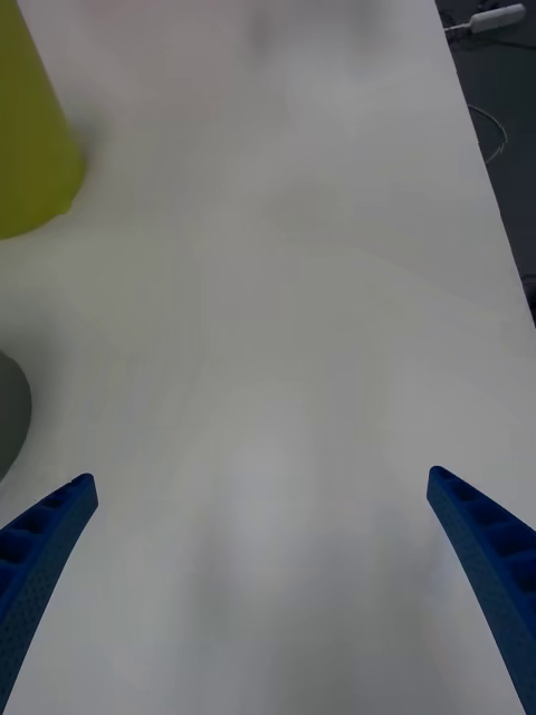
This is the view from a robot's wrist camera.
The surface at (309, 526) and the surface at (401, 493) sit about 7.0 cm from each other.
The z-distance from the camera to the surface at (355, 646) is 27.7 cm.
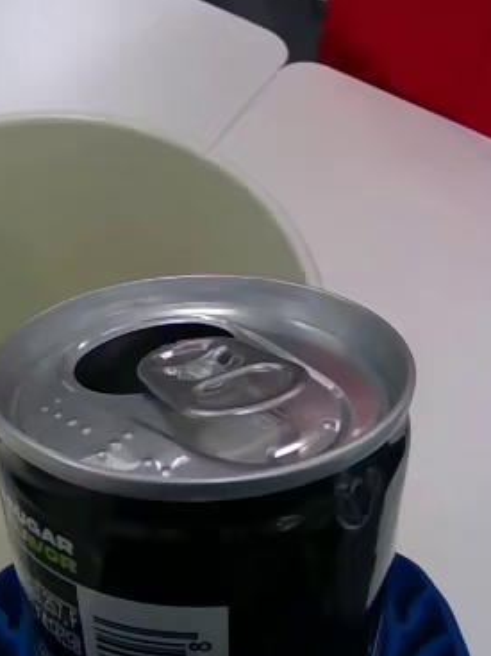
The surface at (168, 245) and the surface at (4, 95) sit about 37.3 cm from each other.
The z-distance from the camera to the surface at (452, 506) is 47.9 cm.
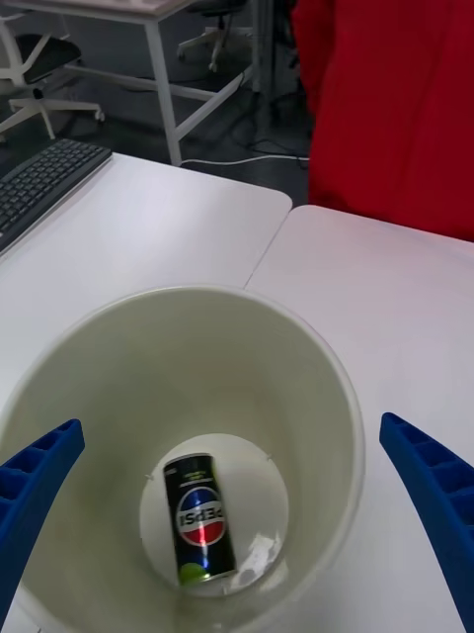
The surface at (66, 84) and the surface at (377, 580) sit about 361.1 cm from each other.
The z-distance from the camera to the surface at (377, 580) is 35.3 cm.
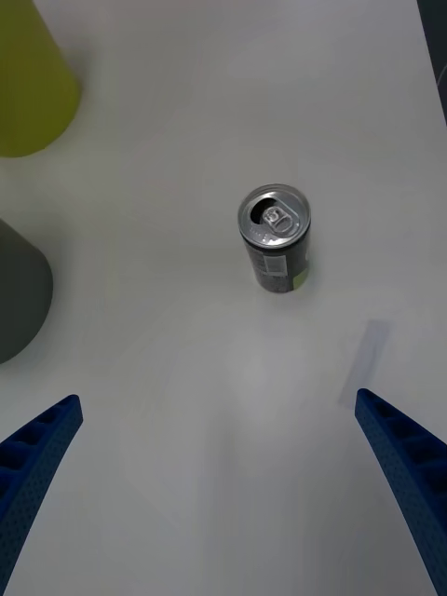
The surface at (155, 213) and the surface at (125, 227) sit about 3.8 cm from each other.
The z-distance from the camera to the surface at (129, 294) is 37.9 cm.
